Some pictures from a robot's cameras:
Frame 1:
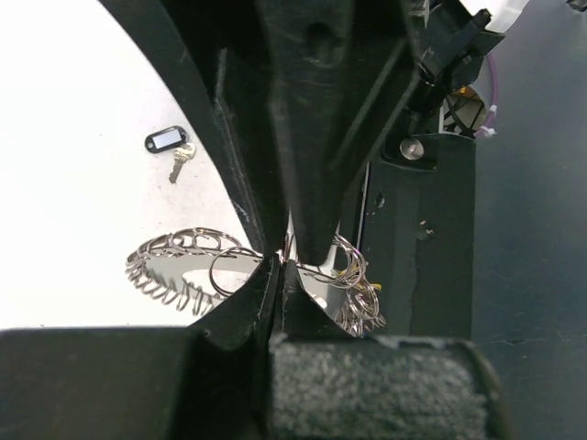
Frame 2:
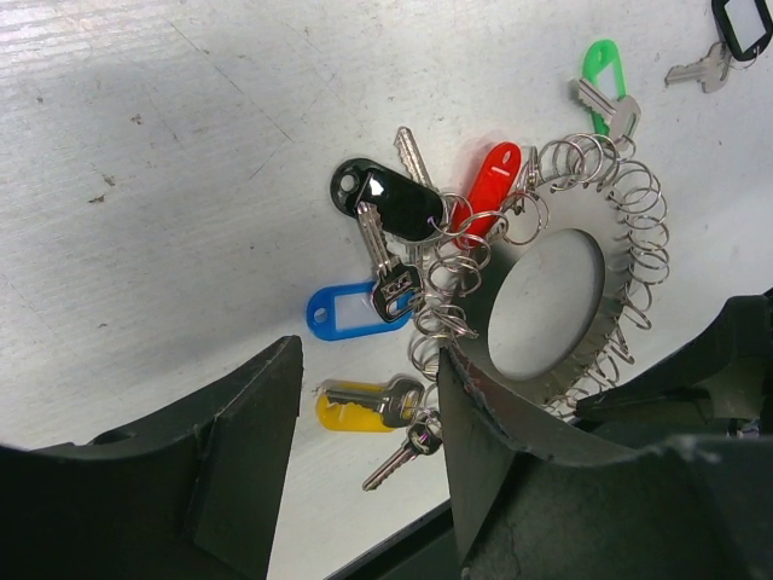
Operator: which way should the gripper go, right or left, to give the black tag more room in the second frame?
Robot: Left
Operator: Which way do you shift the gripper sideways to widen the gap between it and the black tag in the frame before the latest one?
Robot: Right
